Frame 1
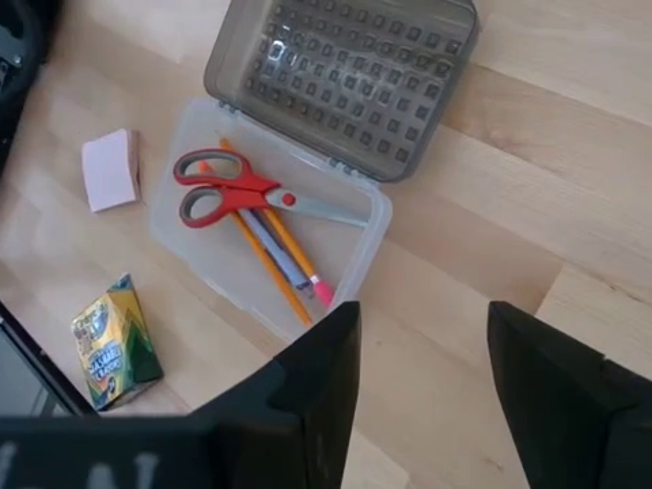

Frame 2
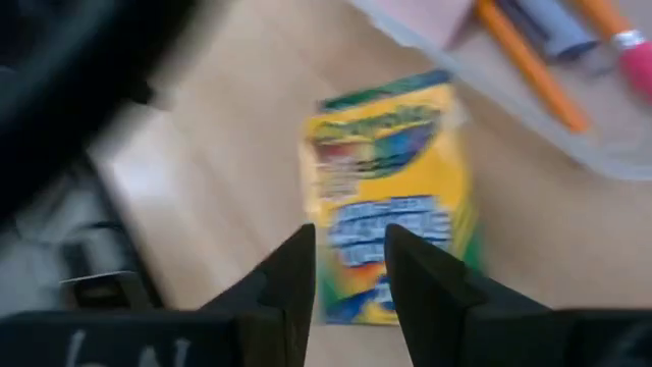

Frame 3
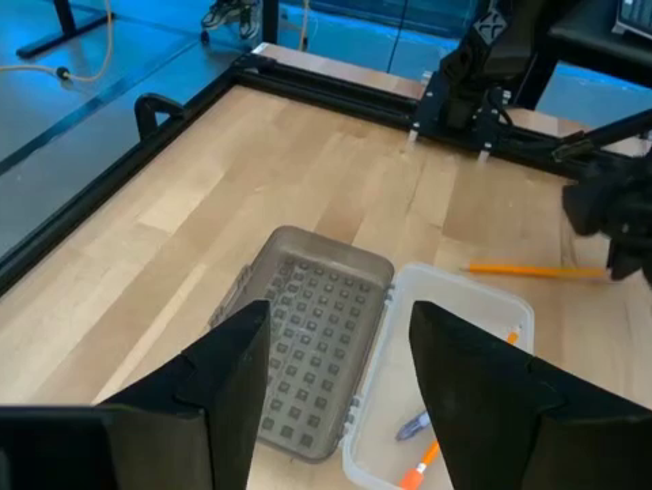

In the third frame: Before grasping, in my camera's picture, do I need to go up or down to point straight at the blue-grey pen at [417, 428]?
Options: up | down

down

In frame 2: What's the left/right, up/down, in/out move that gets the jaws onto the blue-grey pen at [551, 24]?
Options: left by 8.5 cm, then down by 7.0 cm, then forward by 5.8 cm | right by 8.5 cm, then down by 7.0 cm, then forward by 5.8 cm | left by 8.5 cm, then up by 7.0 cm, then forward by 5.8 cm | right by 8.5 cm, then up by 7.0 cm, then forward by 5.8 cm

right by 8.5 cm, then up by 7.0 cm, then forward by 5.8 cm

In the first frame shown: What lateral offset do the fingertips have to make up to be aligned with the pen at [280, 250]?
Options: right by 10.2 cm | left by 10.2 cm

left by 10.2 cm

